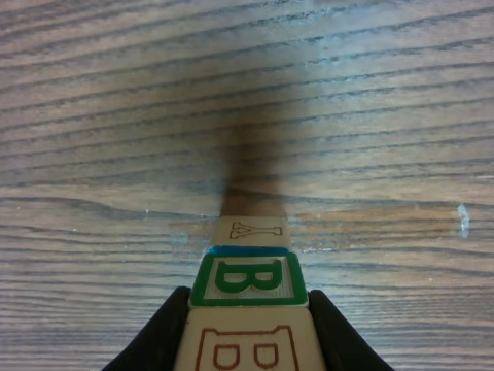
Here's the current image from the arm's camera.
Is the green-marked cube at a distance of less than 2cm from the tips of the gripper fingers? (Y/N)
Y.
